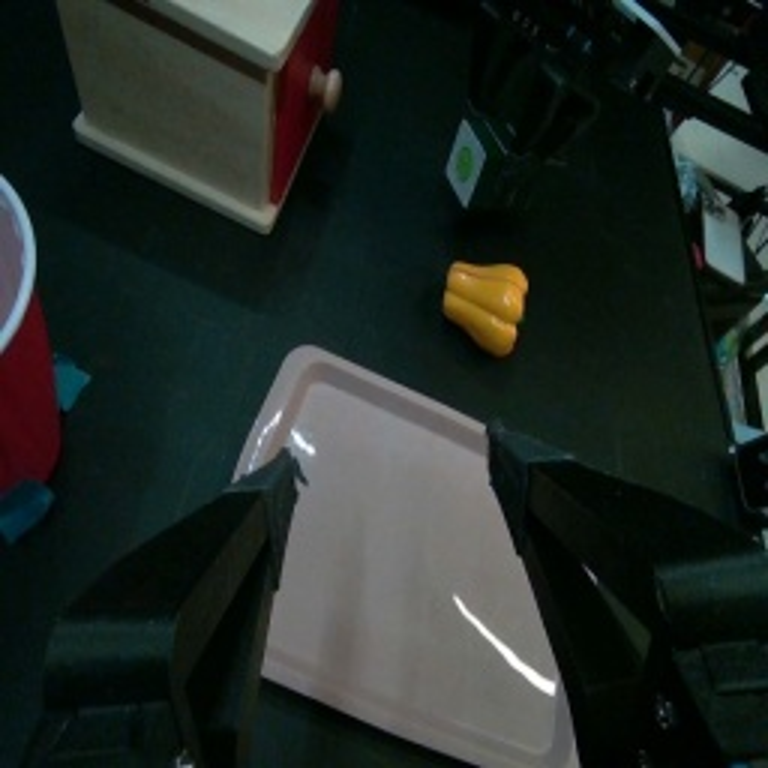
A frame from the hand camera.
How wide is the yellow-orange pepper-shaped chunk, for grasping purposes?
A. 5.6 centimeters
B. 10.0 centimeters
A.

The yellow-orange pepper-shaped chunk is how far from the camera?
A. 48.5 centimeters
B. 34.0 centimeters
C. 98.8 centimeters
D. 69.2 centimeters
B.

